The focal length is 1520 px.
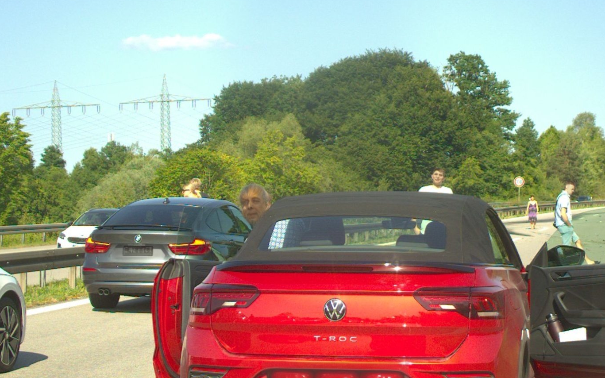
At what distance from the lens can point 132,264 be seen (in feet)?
62.3

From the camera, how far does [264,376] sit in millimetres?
7381

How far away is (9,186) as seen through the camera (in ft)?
248

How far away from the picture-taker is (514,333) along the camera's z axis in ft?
24.1

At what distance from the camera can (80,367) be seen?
1330 centimetres

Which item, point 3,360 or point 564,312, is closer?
point 564,312

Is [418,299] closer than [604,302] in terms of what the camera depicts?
Yes

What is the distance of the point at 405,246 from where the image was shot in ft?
24.2

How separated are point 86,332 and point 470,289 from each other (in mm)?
9804

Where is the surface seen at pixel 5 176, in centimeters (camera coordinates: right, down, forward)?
(-1489, -61, 7604)

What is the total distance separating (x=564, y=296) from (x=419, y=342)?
8.35 ft

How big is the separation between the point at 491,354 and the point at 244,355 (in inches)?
47.8

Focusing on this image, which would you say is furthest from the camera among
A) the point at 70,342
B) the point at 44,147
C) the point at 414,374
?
the point at 44,147

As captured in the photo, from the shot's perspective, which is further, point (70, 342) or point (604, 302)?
point (70, 342)

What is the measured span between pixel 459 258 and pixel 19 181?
70.5m

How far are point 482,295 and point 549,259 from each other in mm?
2542

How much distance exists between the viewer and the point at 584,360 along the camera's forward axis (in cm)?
939

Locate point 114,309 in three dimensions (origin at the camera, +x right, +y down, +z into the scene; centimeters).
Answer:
(-243, 155, 1963)

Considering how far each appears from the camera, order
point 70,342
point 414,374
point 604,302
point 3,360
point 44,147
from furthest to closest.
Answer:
point 44,147 > point 70,342 > point 3,360 > point 604,302 > point 414,374

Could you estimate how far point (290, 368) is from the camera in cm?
732

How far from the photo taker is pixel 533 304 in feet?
29.7

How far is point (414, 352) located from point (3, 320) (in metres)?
6.10

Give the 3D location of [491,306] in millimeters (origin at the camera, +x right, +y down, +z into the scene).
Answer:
(912, 565, 7321)
